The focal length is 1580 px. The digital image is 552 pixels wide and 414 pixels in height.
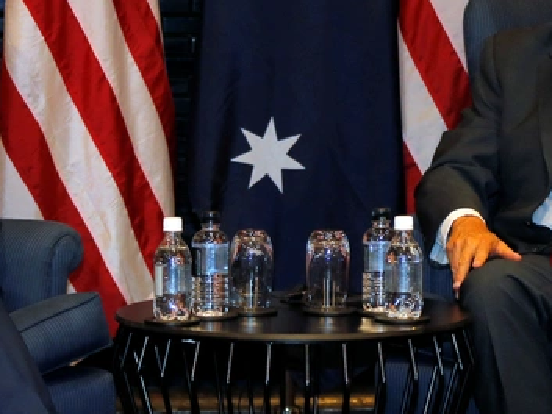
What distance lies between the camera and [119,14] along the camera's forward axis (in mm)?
3872

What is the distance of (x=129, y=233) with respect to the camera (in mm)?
3833

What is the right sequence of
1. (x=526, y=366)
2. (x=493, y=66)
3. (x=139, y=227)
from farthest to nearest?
(x=139, y=227), (x=493, y=66), (x=526, y=366)

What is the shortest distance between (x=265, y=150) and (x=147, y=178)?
297mm

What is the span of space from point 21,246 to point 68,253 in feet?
0.29

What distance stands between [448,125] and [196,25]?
0.81 meters

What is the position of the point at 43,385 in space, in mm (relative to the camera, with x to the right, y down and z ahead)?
(-370, 283, 2498)

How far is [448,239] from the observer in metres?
2.96

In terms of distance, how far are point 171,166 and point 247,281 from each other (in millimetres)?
1325

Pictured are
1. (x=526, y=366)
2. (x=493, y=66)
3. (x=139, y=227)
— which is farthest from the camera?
(x=139, y=227)

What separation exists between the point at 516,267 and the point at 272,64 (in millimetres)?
1235

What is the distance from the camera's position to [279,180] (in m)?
3.89

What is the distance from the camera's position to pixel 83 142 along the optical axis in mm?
3814

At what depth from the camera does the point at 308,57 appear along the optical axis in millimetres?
3891

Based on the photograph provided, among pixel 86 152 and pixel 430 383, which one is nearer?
pixel 430 383

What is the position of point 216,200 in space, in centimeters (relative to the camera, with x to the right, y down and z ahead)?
(-15, -2, 389)

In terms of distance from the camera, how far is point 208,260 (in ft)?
9.08

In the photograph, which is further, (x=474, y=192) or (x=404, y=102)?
(x=404, y=102)

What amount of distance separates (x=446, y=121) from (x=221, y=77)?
0.56m

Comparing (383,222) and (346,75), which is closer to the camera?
(383,222)

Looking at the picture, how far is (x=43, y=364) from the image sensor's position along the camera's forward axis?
2721 millimetres

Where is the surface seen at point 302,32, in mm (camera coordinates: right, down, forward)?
(65, -429, 3891)

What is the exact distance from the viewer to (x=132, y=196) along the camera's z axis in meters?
3.85
